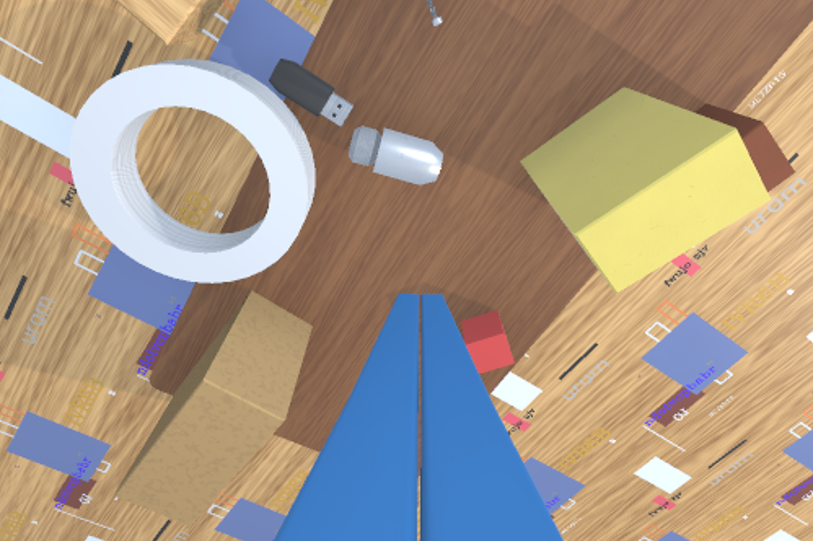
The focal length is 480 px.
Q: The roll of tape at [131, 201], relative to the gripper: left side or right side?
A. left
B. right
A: A.
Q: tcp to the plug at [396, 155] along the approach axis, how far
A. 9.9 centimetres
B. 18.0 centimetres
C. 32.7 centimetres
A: A.
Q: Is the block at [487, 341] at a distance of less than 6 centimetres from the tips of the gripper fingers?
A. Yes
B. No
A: B.
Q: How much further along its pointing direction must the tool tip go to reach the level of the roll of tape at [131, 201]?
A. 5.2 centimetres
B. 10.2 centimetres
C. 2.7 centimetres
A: B.
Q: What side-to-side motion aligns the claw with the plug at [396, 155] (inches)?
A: Left 0.5 inches.
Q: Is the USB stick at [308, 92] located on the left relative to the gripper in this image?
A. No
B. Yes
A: B.
